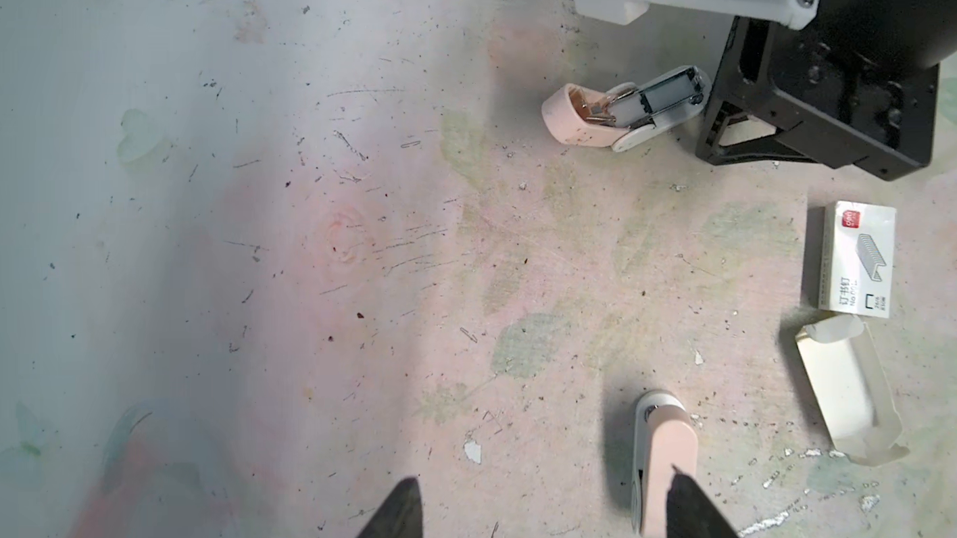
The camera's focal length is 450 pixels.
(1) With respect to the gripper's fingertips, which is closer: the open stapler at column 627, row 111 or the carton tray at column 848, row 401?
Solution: the open stapler
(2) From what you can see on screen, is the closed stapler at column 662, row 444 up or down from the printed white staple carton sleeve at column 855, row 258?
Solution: down
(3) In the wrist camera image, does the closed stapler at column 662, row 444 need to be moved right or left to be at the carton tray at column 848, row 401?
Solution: right
